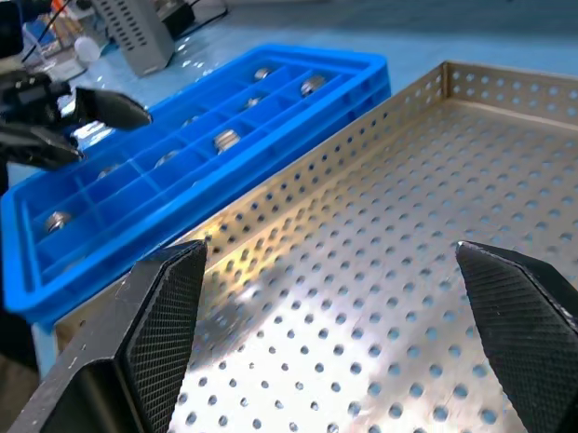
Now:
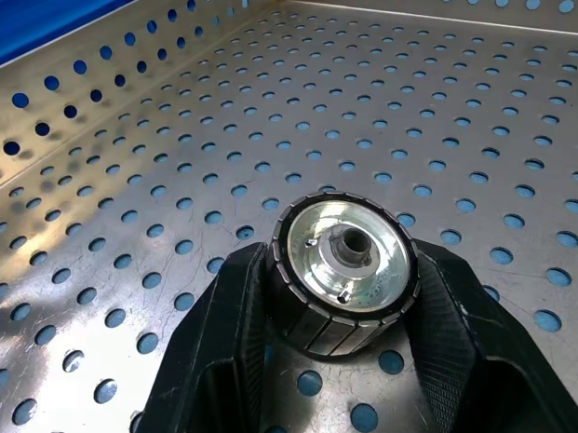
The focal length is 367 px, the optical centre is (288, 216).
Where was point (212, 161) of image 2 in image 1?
[391, 218]
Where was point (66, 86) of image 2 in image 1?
[316, 168]
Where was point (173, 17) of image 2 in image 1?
[374, 124]
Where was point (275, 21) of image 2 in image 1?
[438, 119]
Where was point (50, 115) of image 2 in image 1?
[307, 182]
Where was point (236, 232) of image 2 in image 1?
[402, 258]
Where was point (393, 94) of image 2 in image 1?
[510, 187]
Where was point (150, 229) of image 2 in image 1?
[358, 250]
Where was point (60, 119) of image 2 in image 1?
[311, 184]
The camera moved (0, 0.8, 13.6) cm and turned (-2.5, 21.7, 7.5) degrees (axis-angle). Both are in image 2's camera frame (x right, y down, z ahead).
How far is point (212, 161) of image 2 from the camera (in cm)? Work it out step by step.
Match in image 1: (391, 218)
Lens distortion: small
Without the rotation = (391, 218) rotated by (2.5, -21.7, -7.5) degrees = (248, 198)
Disparity in y = 198 − 161 = 37 px
Pixels from centre = 198 − 216 = -18 px
Depth = (focal length × move down − pixels from centre × move ahead) ÷ disparity = (367 × 0.8 − (-18) × 13.6) ÷ 37 = (293.6 − (-244.8)) ÷ 37 = 538.4 ÷ 37 = 14.6 cm
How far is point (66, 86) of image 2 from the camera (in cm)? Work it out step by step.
Match in image 1: (316, 168)
Lens distortion: small
Without the rotation = (316, 168) rotated by (2.5, -21.7, -7.5) degrees = (165, 155)
Disparity in x = 165 − 66 = 99 px
Pixels from centre = 165 − 288 = -123 px
Depth = (focal length × move right − pixels from centre × move ahead) ÷ disparity = (367 × 0 − (-123) × 13.6) ÷ 99 = (0 − (-1672.8)) ÷ 99 = 1672.8 ÷ 99 = 16.9 cm
